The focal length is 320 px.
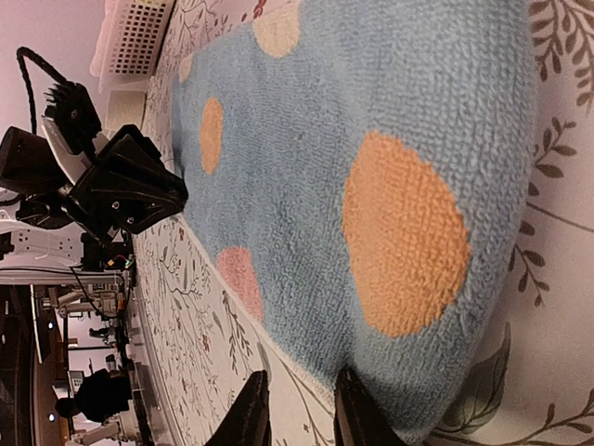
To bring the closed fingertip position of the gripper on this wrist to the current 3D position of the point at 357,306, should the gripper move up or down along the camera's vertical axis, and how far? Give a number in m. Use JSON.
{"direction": "up", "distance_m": 0.028}

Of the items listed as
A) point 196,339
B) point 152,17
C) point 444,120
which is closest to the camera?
point 444,120

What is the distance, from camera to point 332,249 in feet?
0.32

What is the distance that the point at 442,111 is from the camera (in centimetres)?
6.3

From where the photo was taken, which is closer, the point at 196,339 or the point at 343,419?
the point at 343,419

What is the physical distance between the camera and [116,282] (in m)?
0.92

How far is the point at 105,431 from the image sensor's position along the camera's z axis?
0.89 metres

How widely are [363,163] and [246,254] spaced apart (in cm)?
7.7

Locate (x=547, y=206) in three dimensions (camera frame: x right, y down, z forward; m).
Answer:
(0.052, -0.003, 0.052)

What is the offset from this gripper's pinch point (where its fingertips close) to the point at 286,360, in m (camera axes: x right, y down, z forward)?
(-0.007, 0.007, 0.033)

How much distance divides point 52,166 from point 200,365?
231 mm

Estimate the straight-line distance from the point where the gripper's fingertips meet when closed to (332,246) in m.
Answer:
0.04

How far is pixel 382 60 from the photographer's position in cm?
7.5

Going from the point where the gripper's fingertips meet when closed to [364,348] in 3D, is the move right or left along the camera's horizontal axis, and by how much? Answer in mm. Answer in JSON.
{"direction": "right", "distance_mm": 17}

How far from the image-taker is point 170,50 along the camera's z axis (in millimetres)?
414

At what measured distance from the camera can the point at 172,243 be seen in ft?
1.02

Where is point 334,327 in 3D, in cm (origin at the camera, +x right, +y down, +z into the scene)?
(1.1, 3.3, 9.5)

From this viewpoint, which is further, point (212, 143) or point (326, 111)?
point (212, 143)

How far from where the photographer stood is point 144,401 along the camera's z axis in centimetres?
75.6

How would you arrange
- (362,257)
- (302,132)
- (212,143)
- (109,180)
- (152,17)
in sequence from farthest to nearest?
1. (152,17)
2. (109,180)
3. (212,143)
4. (302,132)
5. (362,257)

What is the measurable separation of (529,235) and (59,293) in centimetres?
172.0

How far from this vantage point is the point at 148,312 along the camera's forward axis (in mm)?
485

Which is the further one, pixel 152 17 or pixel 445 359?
pixel 152 17

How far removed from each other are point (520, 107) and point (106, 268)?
30.94 inches

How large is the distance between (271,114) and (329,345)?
91 mm

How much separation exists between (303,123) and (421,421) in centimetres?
10.2

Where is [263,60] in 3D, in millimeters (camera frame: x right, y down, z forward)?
(-16, -72, 130)
